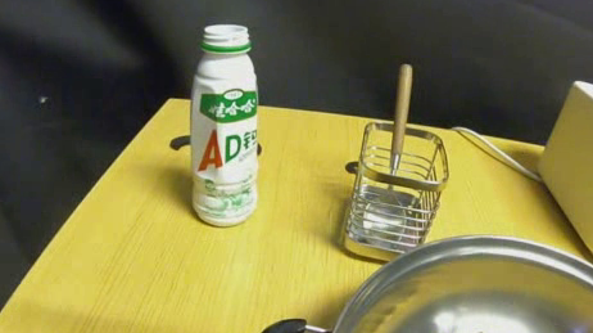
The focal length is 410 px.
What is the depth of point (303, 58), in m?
0.631
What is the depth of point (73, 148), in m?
0.703
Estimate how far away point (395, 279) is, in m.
0.246
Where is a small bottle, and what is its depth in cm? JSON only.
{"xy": [223, 80], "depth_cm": 30.4}
